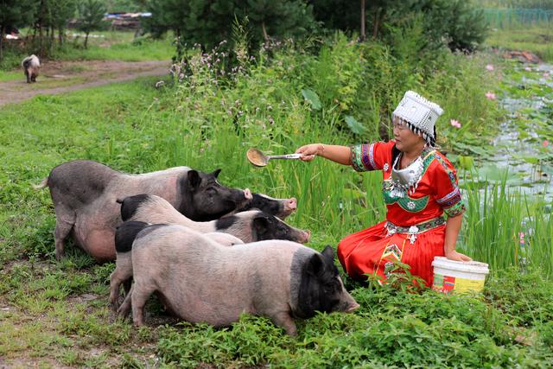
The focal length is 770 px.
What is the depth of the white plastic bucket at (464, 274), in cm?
504.7
